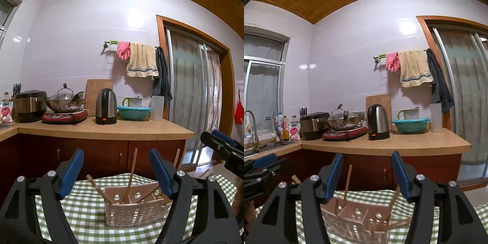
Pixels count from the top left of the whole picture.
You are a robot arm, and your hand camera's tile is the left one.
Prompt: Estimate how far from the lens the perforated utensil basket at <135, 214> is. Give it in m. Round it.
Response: Depth: 0.22 m.

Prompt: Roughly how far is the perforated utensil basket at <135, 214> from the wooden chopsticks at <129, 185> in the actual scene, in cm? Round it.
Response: My estimate is 8 cm.

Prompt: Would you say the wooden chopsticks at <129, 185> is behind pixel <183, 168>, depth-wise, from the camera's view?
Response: No.

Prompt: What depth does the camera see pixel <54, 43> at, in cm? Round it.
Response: Looks like 93 cm.

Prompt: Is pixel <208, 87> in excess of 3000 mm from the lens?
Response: No.

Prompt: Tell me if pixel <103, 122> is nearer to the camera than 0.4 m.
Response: No.

